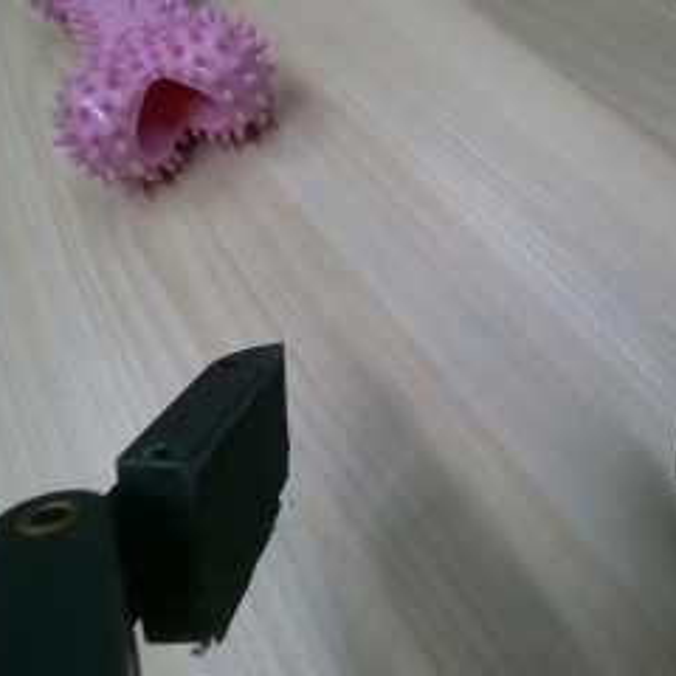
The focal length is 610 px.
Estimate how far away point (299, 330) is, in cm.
14.3
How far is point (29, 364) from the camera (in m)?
0.151
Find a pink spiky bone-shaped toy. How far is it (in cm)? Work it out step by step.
Pixel: (170, 83)
Endpoints: (60, 92), (271, 92)
Size in pixels = 271 - 60 = 211 px
Physical size ≈ 5.1 cm
Distance = focal length × physical size / size in pixels = 610 × 5.1 / 211 = 14.7 cm
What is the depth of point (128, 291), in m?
0.156
